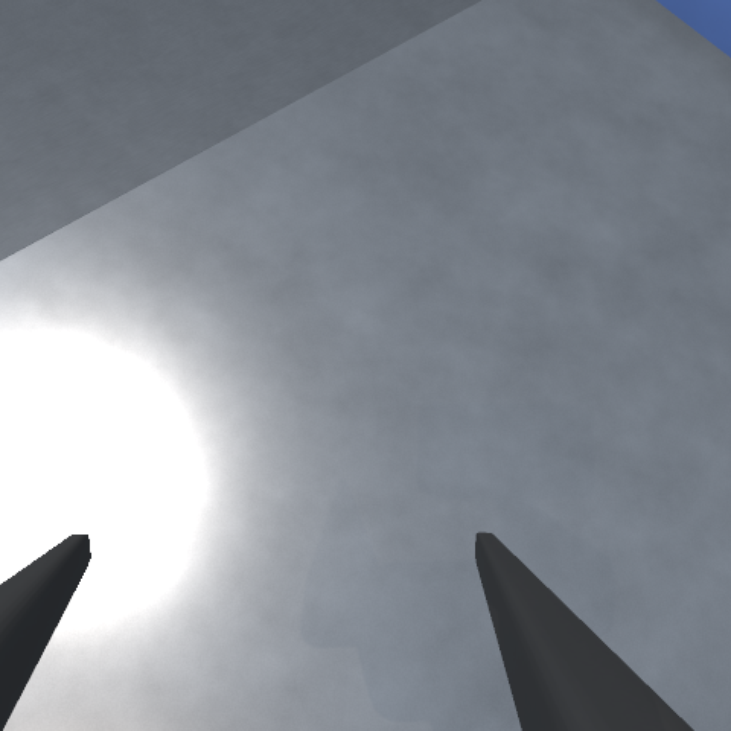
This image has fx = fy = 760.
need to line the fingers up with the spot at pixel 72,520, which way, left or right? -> left
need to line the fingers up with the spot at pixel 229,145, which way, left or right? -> left
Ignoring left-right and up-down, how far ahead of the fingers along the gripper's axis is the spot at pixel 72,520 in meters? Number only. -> 0.229
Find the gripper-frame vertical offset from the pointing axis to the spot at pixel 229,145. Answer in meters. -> 0.060 up
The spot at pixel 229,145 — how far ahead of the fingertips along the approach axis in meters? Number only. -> 0.407
